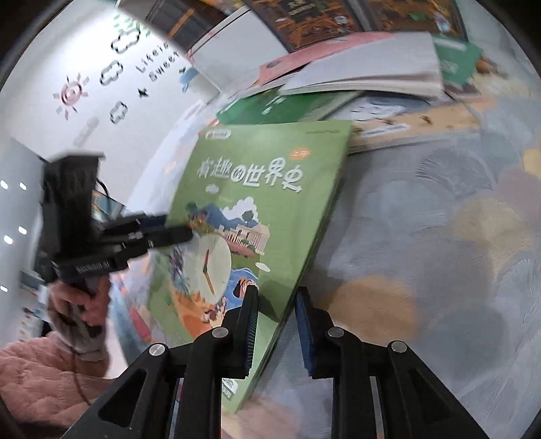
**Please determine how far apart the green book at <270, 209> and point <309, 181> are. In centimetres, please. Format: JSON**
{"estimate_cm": 3.2}

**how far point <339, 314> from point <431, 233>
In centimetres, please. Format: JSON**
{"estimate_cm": 6.6}

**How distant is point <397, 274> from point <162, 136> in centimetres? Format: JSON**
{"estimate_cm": 182.4}

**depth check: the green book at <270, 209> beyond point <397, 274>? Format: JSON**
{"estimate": true}

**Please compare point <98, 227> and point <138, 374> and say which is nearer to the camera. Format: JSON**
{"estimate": "point <138, 374>"}

